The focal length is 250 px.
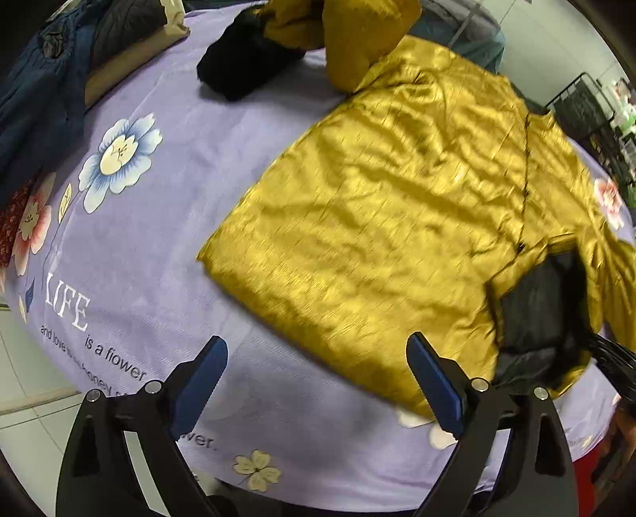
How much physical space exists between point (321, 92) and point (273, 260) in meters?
0.215

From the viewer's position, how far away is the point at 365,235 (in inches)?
7.00

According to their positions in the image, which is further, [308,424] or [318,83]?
[318,83]

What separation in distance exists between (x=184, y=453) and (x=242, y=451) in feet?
0.190

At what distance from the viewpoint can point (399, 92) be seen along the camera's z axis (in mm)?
206

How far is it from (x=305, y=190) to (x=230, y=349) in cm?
13.6

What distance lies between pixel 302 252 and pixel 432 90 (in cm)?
23.9

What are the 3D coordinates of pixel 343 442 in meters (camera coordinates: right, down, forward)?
(0.022, 0.147, 0.166)

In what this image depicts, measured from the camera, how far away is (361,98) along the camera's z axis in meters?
0.208

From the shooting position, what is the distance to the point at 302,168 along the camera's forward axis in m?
0.182

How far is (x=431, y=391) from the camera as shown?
8.3cm

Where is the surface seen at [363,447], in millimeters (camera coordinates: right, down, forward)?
(40, 155, 167)

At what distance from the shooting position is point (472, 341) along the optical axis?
0.172 metres

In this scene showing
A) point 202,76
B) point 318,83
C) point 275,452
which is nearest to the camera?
point 275,452

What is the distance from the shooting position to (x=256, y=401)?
16.9 cm

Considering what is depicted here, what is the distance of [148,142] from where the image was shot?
0.202m

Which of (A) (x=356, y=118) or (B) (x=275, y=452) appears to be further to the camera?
(A) (x=356, y=118)

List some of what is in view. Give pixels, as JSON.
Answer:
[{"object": "black wire rack", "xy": [584, 107]}]
